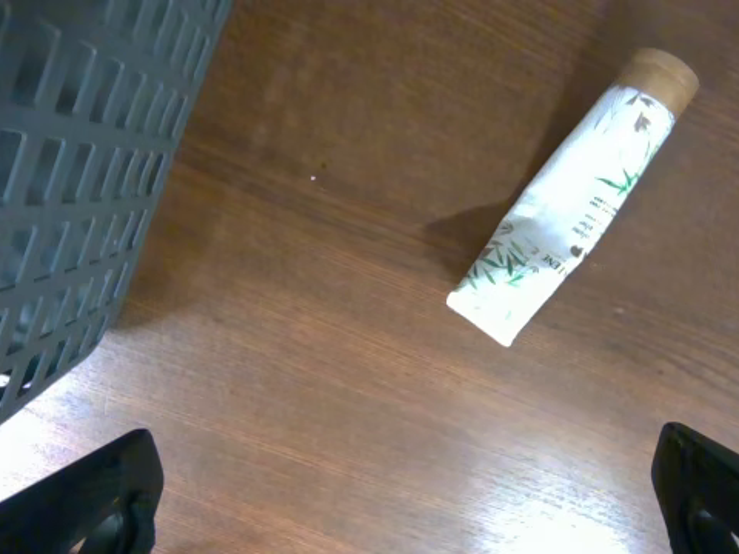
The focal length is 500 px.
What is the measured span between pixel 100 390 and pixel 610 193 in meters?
0.39

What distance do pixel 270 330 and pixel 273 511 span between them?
5.77 inches

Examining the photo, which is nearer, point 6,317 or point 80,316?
point 6,317

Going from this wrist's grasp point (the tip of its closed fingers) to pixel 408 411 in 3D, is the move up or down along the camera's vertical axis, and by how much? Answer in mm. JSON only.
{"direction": "down", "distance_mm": 69}

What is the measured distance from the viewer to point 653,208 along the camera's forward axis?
1.140 feet

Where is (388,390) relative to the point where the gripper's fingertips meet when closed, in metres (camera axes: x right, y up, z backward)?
(0.008, -0.052, -0.283)

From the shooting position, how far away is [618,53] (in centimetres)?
33.3

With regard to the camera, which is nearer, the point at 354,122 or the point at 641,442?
the point at 354,122

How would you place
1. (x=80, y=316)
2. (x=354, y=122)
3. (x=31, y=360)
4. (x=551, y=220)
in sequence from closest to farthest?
(x=31, y=360) → (x=80, y=316) → (x=551, y=220) → (x=354, y=122)

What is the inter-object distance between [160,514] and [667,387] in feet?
1.33

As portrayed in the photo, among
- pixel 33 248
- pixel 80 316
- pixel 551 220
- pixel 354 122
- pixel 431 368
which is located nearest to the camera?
pixel 33 248

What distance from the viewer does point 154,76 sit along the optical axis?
26.6 centimetres

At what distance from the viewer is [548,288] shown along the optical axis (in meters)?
0.32

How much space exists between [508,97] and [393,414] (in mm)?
247

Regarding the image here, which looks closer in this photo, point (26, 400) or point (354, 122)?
point (26, 400)

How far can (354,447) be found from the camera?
386mm

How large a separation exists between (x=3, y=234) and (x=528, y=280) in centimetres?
27.0

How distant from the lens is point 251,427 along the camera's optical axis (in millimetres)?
388

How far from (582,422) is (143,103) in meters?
0.36

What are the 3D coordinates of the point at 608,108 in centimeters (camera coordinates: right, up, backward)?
(15.3, 10.8, -30.6)

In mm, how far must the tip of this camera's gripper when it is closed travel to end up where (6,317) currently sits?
202

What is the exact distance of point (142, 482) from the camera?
9.3 cm

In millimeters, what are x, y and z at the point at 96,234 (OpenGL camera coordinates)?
(-145, 23, -279)

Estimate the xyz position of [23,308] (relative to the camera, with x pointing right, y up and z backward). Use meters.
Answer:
(-0.154, -0.014, -0.235)

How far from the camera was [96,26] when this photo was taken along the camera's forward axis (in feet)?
0.64

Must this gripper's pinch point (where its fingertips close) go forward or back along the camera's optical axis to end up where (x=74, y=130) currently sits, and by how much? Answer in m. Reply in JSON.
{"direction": "forward", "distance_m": 0.116}

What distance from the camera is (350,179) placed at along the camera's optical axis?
35.7cm
